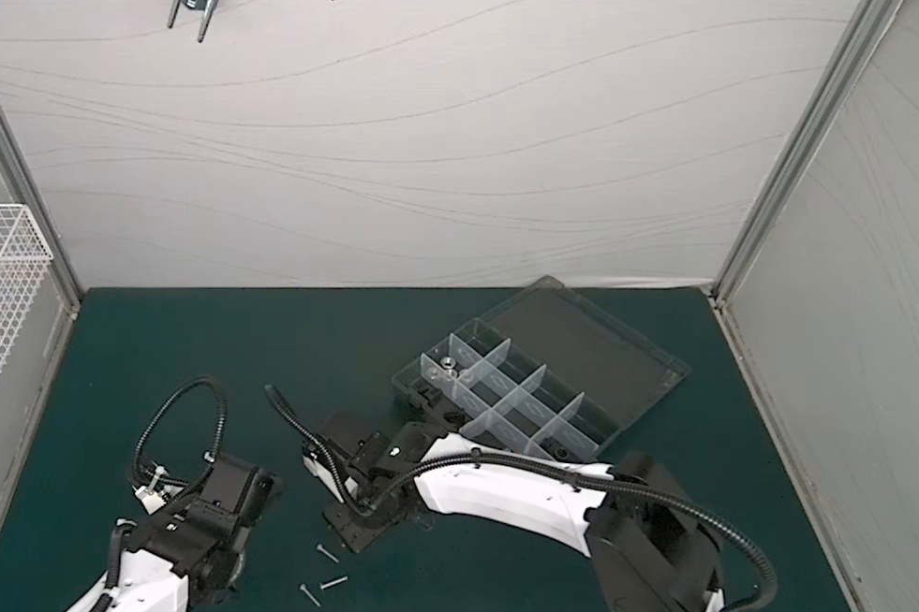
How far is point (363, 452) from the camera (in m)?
0.725
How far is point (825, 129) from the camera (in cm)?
101.2
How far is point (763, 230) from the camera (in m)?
1.156
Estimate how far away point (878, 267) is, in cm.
90.5
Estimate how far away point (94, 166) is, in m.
1.064
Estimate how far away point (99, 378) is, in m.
1.135
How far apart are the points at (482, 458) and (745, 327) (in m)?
0.870
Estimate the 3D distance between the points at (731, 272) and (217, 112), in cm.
92.6
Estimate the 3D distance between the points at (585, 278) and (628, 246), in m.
0.092
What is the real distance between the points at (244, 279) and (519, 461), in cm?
80.6
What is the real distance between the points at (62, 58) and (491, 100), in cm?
60.3
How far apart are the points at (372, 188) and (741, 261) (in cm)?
66.8
